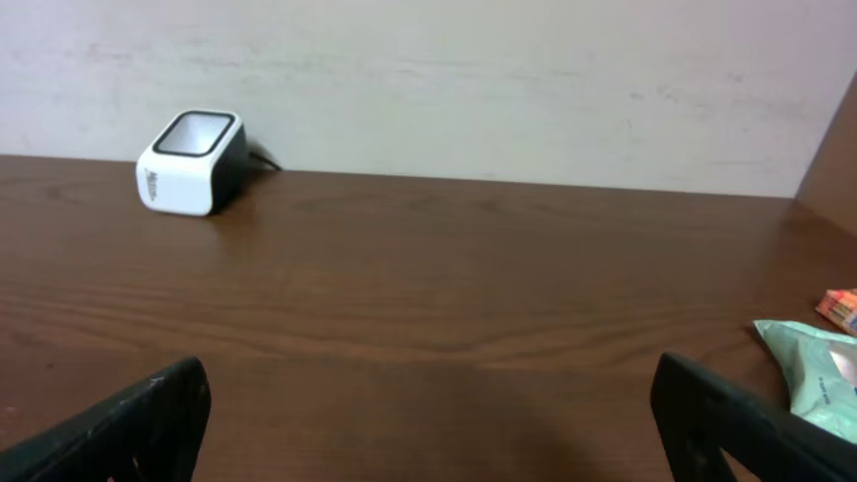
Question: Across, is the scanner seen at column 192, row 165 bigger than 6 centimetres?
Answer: Yes.

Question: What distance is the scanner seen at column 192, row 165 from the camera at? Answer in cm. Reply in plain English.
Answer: From the lens, the scanner seen at column 192, row 165 is about 46.1 centimetres away.

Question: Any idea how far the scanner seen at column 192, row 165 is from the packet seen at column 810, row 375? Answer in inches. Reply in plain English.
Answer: The distance of the scanner seen at column 192, row 165 from the packet seen at column 810, row 375 is about 22.3 inches.

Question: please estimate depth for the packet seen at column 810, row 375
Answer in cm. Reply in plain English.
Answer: From the viewpoint of this photo, the packet seen at column 810, row 375 is 29.5 centimetres away.

